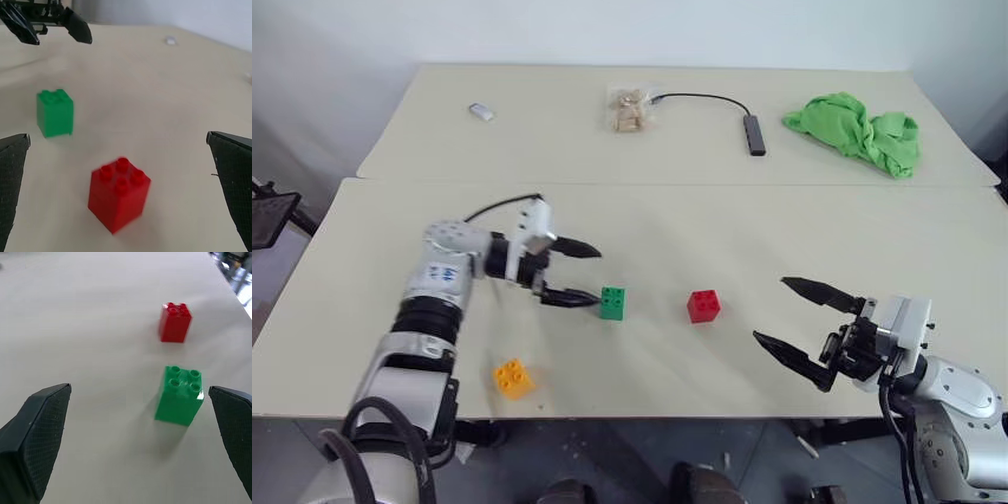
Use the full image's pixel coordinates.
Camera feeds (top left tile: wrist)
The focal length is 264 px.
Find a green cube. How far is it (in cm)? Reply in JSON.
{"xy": [56, 112], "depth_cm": 26.8}
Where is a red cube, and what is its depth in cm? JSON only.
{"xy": [118, 193], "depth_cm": 17.3}
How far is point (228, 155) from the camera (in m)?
0.09
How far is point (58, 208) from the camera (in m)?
0.20
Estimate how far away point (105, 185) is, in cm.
17.9
